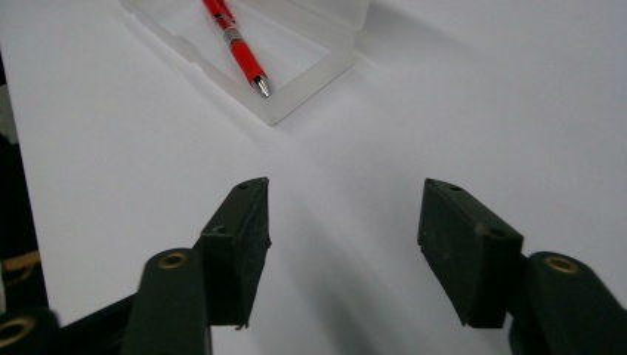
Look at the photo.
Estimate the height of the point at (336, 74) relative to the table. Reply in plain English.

It's 0.0 inches up.

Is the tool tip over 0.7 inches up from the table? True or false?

True.

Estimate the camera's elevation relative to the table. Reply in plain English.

It's 5.4 inches up.

